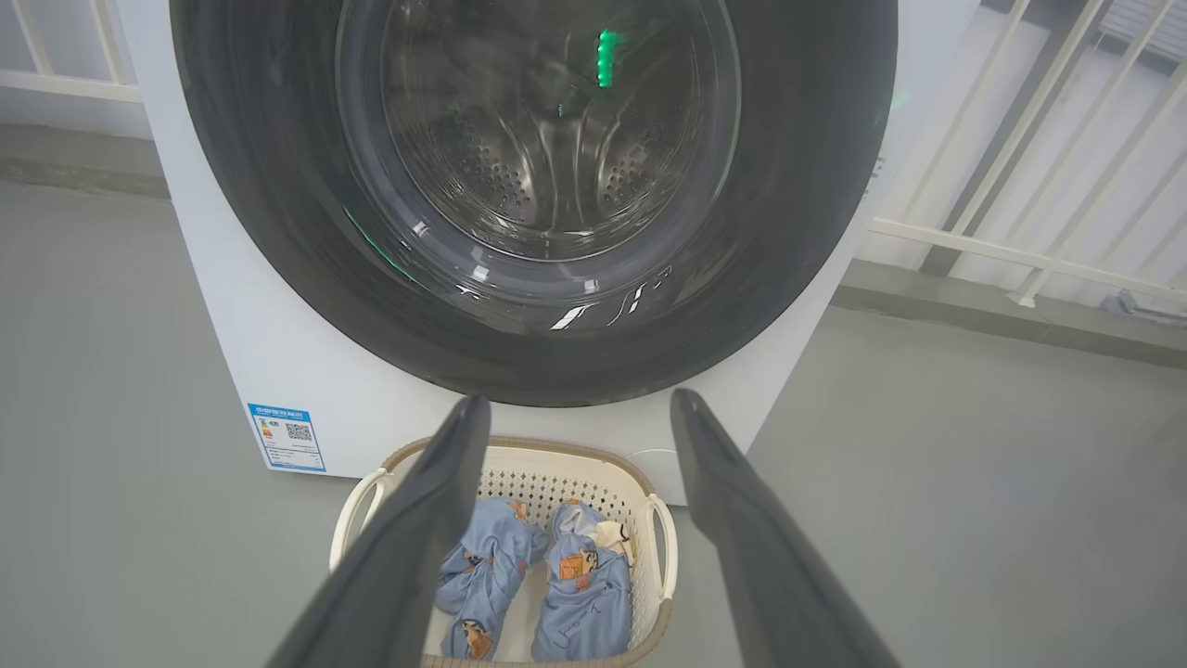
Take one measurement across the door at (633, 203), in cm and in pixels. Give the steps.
Real size ≈ 45.8 cm
Opposite edges: (230, 203), (858, 203)
Size in pixels = 858 - 230 = 628 px
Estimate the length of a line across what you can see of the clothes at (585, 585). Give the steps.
Real size ≈ 8.2 cm
Opposite edges: (548, 579), (629, 593)
Size in pixels = √((629 - 548)² + (593 - 579)²) = 82 px
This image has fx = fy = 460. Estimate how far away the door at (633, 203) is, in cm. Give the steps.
Distance from the camera = focal length · real size / size in pixels = 460 · 45.8 / 628 = 33.5 cm
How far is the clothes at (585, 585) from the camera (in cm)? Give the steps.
Distance from the camera = focal length · real size / size in pixels = 460 · 8.2 / 82 = 46.0 cm
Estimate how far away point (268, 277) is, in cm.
39.5
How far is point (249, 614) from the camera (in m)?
0.433
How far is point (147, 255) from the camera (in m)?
0.888
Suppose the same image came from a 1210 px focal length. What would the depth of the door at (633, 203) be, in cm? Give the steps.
Distance from the camera = focal length · real size / size in pixels = 1210 · 45.8 / 628 = 88.2 cm
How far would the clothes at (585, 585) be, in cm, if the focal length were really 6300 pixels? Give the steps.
Distance from the camera = focal length · real size / size in pixels = 6300 · 8.2 / 82 = 630.0 cm
